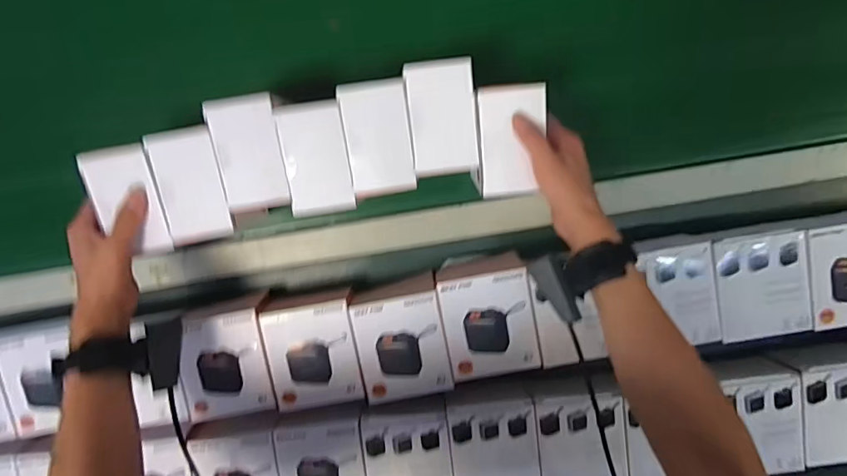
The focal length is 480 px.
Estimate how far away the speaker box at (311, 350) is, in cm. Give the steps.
Endpoints: (302, 294), (320, 406)
Real size ≈ 13.2 cm
Size in pixels = √((320 − 302)² + (406 − 294)²) = 113 px
Depth = focal length × real size ÷ size in pixels = 480 × 13.2 ÷ 113 = 56.1 cm
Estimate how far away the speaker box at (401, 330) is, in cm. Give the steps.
Endpoints: (390, 283), (413, 398)
Real size ≈ 13.6 cm
Size in pixels = √((413 − 390)² + (398 − 283)²) = 117 px
Depth = focal length × real size ÷ size in pixels = 480 × 13.6 ÷ 117 = 55.8 cm
